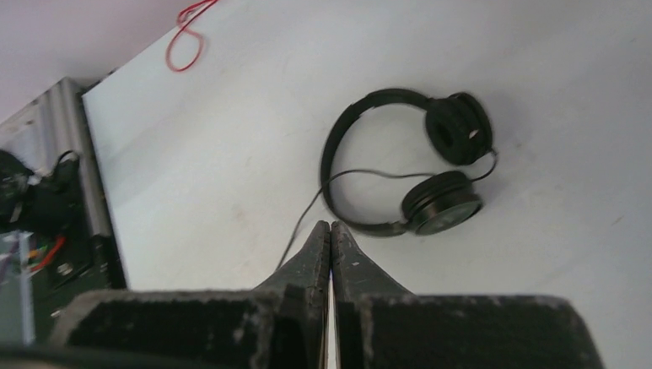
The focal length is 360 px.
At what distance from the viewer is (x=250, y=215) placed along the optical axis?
432 millimetres

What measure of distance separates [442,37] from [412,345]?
461 mm

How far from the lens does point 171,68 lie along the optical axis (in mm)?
589

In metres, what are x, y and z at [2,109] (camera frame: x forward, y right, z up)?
(0.678, -0.603, 0.140)

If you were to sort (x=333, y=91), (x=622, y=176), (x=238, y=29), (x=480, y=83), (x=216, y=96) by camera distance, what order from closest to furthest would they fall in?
(x=622, y=176) < (x=480, y=83) < (x=333, y=91) < (x=216, y=96) < (x=238, y=29)

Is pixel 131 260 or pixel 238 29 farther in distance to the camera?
pixel 238 29

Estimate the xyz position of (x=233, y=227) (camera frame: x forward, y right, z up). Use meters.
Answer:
(0.434, -0.110, -0.051)

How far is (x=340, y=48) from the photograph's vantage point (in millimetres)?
480

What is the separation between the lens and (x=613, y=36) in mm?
360

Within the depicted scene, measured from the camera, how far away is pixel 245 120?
0.491m

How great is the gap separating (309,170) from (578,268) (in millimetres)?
279

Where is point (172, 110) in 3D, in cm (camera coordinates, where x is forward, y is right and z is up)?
(55.0, -23.2, 11.2)

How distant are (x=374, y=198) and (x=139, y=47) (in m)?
0.590

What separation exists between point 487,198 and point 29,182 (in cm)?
52.7

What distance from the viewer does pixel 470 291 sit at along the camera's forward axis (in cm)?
32.1

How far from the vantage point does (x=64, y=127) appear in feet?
2.058

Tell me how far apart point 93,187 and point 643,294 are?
646 millimetres

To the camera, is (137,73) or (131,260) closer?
(131,260)

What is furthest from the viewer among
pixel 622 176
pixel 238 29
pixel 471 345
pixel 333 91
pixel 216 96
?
pixel 238 29

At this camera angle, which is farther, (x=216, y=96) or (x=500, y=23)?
(x=216, y=96)

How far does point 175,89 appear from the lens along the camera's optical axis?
0.566 m

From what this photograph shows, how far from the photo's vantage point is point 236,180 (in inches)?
18.05

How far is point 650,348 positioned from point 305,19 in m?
0.520
